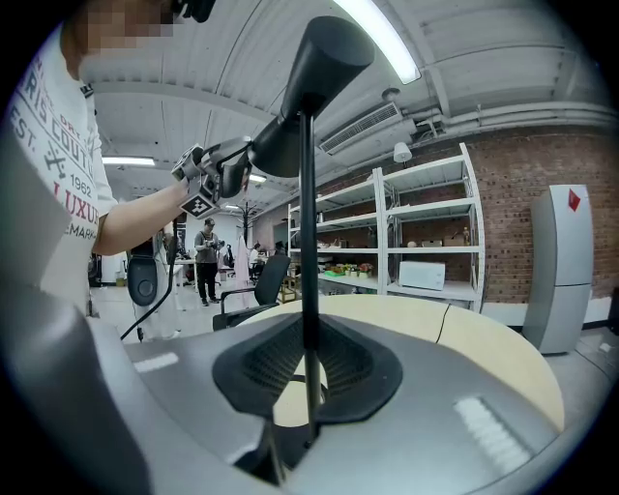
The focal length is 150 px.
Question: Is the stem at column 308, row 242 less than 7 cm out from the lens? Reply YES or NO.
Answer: NO

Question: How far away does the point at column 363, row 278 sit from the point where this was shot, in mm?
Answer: About 1919 mm.

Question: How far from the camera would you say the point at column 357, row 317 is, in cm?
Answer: Around 55.1 cm.

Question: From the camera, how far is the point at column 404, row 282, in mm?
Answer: The point at column 404, row 282 sits about 1289 mm away.

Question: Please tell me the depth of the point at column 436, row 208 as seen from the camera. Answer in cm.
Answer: The point at column 436, row 208 sits about 109.8 cm away.

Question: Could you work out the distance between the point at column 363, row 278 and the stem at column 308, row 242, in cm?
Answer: It's about 199.9 cm.

